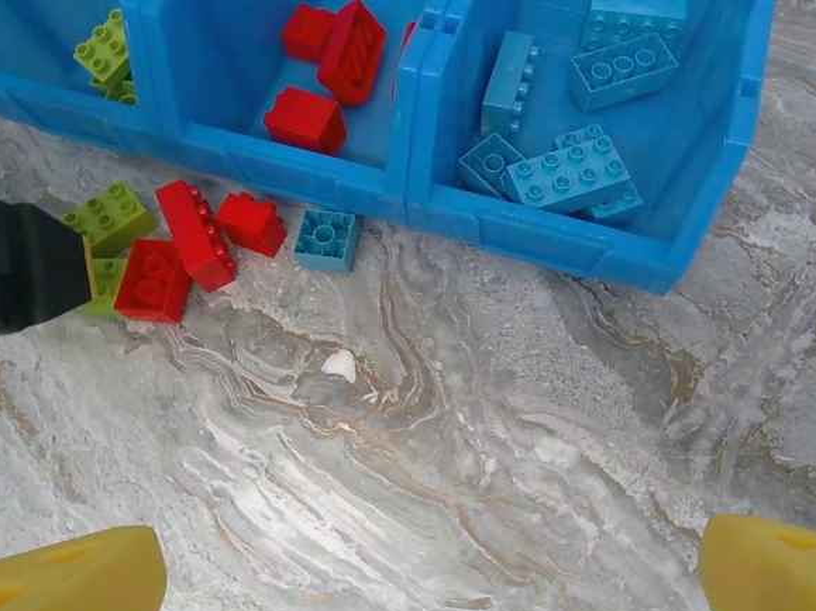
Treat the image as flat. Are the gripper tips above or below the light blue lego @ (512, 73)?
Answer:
In the image, the gripper tips are below the light blue lego @ (512, 73).
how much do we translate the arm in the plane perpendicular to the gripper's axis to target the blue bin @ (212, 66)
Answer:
13.0 cm to the left and 8.0 cm up, roughly.
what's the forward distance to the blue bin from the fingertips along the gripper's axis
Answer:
30.3 cm more.
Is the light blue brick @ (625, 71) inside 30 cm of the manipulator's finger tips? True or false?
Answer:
false
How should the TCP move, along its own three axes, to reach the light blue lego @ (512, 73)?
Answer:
In the gripper's frame, the offset from the fingertips to the light blue lego @ (512, 73) is 5.7 cm to the right, 7.6 cm up and 32.3 cm forward.
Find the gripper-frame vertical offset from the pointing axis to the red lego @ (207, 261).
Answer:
In the gripper's own frame, the vertical correction needed to align with the red lego @ (207, 261) is 2.4 cm down.
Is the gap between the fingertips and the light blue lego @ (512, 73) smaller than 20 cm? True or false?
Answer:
false
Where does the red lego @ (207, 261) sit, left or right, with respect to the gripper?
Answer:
Should be left.
